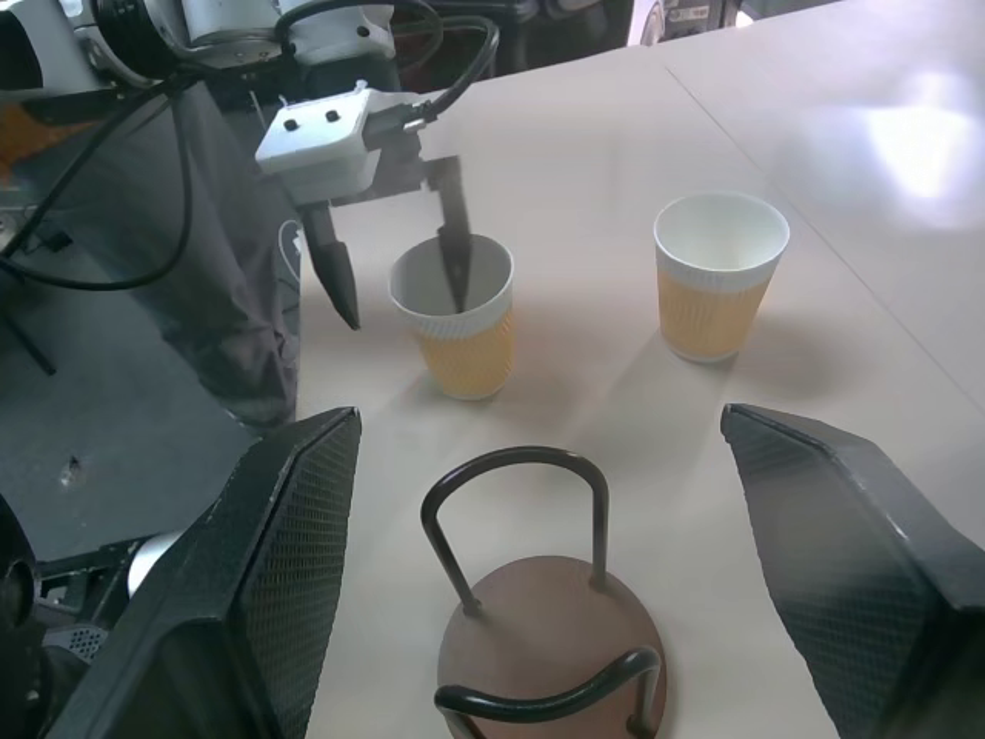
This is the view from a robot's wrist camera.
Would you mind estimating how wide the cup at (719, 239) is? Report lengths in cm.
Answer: 6.0cm.
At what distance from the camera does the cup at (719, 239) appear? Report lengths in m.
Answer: 0.365m.
